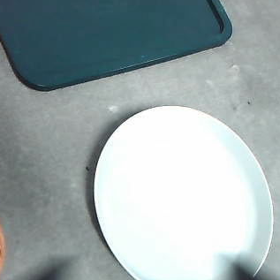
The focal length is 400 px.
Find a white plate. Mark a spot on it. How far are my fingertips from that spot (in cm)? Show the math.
Where the fingertips would meet: pixel (151, 264), depth ≈ 12.3 cm
White plate: pixel (181, 204), depth ≈ 38.4 cm
Ahead = object depth - fingertip depth = 38.4 - 12.3 = 26.1 cm
Right of the fingertips ≈ 3.1 cm
Down from the fingertips ≈ 0.5 cm
Distance = sqrt(ahead^2 + right^2 + down^2) = sqrt(26.1^2 + 3.1^2 + 0.5^2) = 26.3 cm
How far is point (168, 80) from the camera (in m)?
0.434
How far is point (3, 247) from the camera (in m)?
0.255
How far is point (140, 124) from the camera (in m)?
0.387
